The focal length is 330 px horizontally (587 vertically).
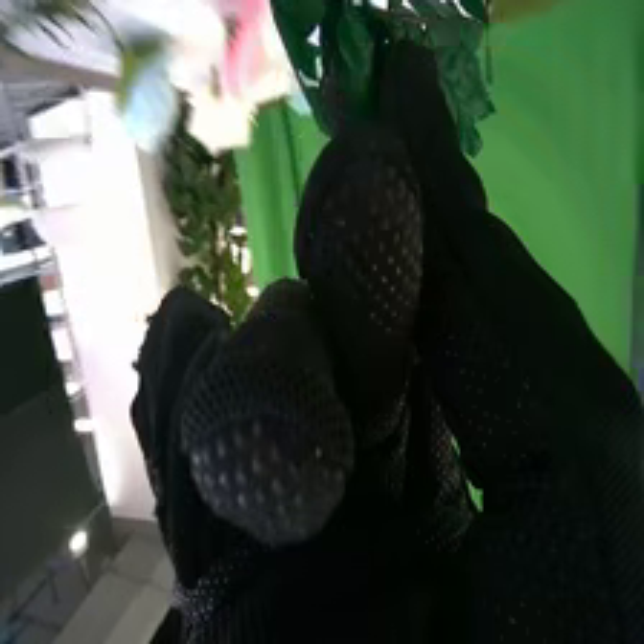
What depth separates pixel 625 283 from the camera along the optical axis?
3.531ft

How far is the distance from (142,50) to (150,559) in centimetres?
365.9

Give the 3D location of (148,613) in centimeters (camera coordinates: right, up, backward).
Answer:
(-157.5, -147.1, -286.4)

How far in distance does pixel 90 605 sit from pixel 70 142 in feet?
7.538

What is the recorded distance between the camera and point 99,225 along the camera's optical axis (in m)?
2.730

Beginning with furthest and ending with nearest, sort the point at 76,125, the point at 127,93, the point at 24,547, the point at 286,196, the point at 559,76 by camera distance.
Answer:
the point at 76,125 > the point at 286,196 > the point at 559,76 > the point at 24,547 > the point at 127,93

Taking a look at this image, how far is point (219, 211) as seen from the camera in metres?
2.964

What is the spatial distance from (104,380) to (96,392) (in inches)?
6.32

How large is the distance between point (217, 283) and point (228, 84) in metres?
3.150

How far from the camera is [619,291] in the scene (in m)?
1.084

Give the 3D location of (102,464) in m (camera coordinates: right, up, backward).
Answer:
(-2.311, -0.842, -3.337)

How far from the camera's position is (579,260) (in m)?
1.096

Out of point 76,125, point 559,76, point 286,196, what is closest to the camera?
point 559,76

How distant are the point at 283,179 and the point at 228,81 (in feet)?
4.244

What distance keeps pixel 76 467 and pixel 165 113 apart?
2.720ft

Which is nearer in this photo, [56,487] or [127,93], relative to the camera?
[127,93]

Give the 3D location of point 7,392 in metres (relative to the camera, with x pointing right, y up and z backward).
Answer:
(-0.690, -0.088, -0.700)

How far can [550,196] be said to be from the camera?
1089 mm

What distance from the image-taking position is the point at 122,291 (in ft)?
9.539

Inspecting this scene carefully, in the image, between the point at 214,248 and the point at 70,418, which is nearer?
the point at 70,418

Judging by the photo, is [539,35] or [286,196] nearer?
[539,35]

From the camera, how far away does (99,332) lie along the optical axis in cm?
304.6

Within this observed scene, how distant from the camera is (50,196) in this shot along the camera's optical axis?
9.457 ft
